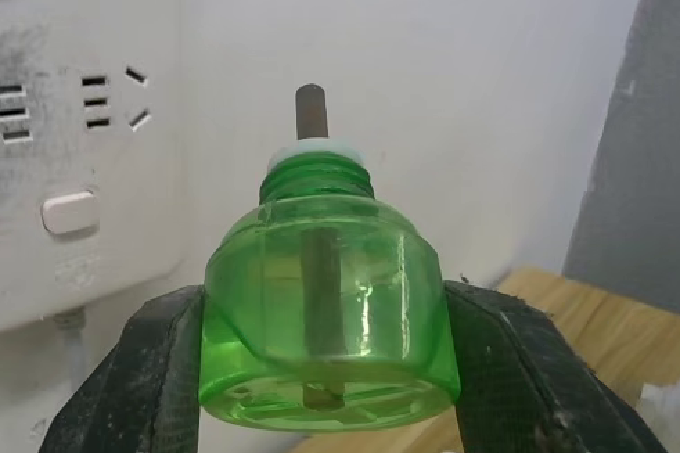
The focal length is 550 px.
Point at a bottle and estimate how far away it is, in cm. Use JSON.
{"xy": [327, 334], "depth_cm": 8.1}
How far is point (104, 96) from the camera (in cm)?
17.3
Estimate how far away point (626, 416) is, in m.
0.061
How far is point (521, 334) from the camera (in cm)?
7.1
